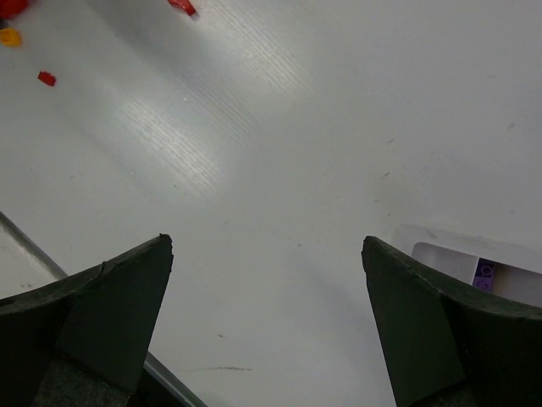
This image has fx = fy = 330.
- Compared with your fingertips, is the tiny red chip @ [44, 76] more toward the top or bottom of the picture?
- Top.
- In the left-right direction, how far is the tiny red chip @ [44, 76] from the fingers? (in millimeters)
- 276mm left.
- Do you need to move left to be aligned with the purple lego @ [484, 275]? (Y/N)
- N.
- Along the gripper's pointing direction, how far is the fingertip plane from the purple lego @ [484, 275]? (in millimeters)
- Approximately 68mm.
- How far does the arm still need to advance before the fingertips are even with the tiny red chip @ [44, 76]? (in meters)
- Approximately 0.283m.
